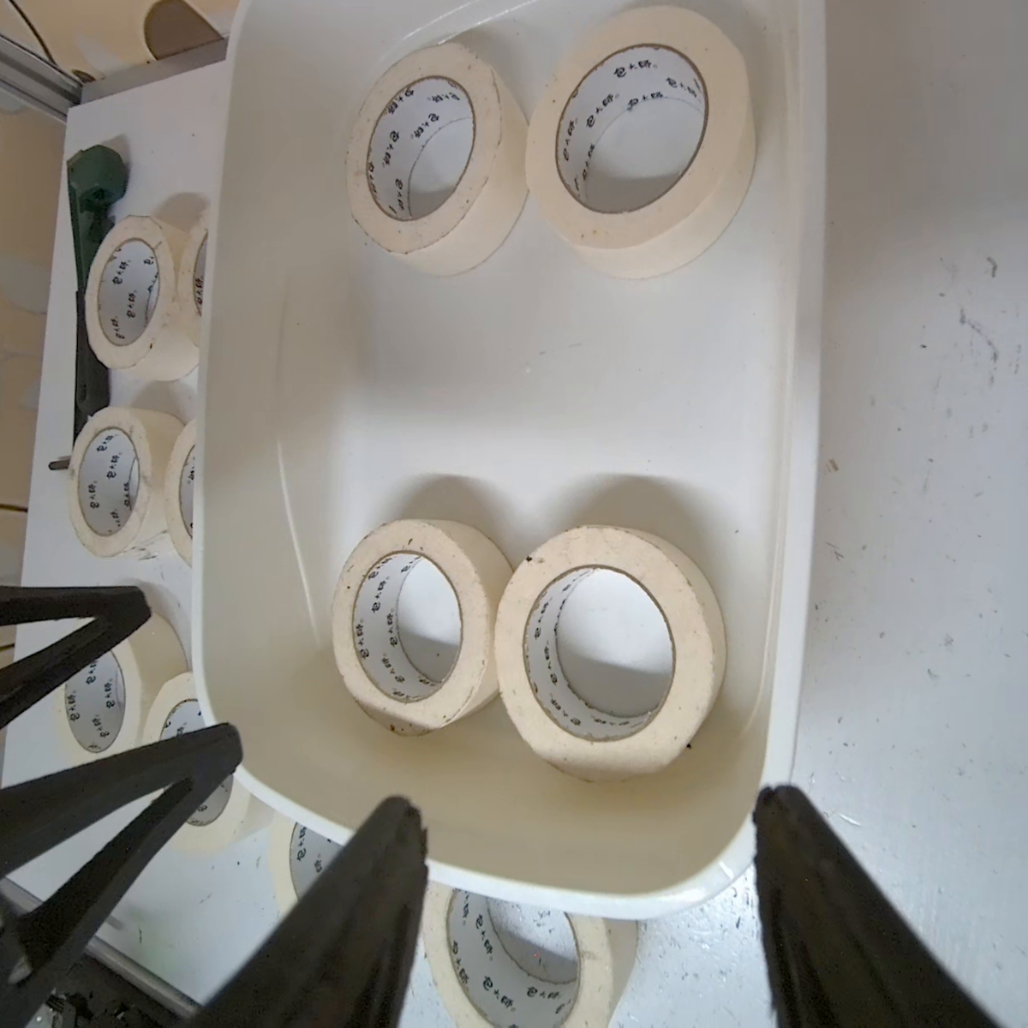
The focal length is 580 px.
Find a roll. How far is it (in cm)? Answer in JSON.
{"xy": [660, 55], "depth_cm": 29.3}
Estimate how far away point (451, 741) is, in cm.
33.9
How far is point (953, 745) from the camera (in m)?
0.260
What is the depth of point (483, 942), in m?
0.344
